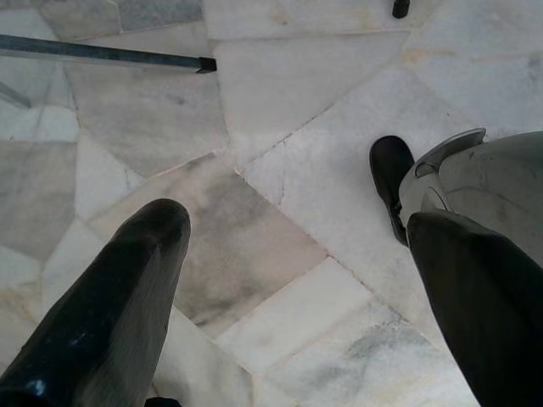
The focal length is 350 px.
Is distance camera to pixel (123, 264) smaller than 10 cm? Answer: Yep.
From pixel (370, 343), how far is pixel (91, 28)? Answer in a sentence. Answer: The segment joining pixel (370, 343) and pixel (91, 28) has a length of 80 cm.
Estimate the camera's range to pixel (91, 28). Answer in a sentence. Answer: The camera's distance to pixel (91, 28) comes out to 65 cm.
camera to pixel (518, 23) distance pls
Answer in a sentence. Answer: The estimated depth of pixel (518, 23) from the camera is 52 cm.
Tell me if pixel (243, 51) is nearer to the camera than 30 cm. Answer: Nope.
